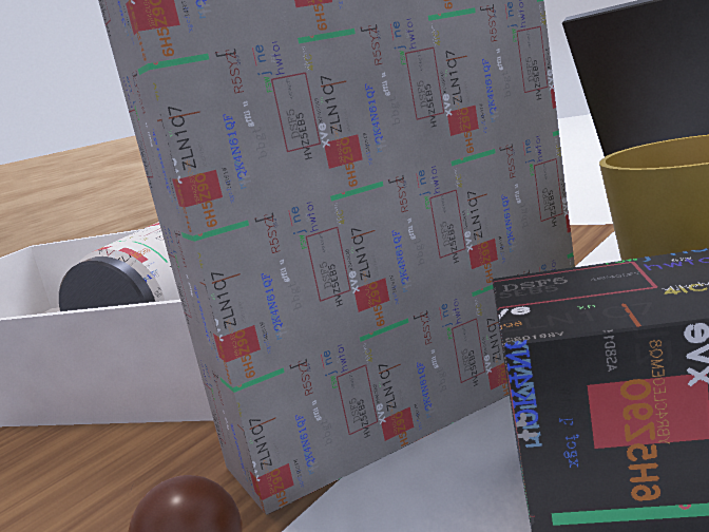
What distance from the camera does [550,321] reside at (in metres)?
0.227

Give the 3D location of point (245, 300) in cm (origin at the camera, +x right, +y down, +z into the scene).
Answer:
(-4.5, 1.4, 27.4)

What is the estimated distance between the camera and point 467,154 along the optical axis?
321mm

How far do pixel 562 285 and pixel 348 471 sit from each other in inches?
5.15

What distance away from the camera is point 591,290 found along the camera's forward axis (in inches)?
9.73

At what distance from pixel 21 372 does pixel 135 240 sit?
14.3cm

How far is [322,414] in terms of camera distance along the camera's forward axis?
0.300 metres

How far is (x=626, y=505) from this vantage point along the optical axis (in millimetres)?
227

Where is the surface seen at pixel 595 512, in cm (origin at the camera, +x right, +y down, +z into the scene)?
(8.1, 8.3, 23.0)

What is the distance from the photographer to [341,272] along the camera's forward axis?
295 millimetres

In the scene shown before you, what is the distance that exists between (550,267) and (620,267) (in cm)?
9.2

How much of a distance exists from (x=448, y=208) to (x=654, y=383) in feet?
0.436

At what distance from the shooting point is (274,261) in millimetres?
278

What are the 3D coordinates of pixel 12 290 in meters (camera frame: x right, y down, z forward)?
(-0.355, 0.026, 0.685)

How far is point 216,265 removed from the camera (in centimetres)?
26.6

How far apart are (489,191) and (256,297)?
129mm

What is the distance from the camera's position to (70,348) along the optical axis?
0.408 metres
